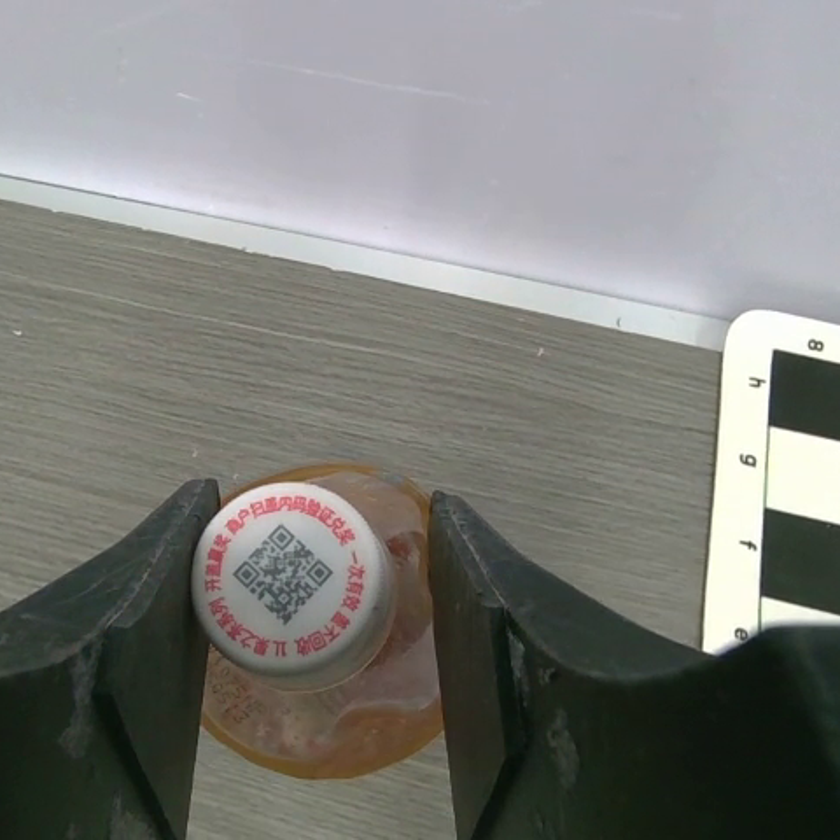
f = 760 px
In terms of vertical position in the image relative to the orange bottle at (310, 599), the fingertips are further up.
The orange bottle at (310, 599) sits 1.5 inches from the gripper's fingertips.
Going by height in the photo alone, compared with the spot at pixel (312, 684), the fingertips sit higher.
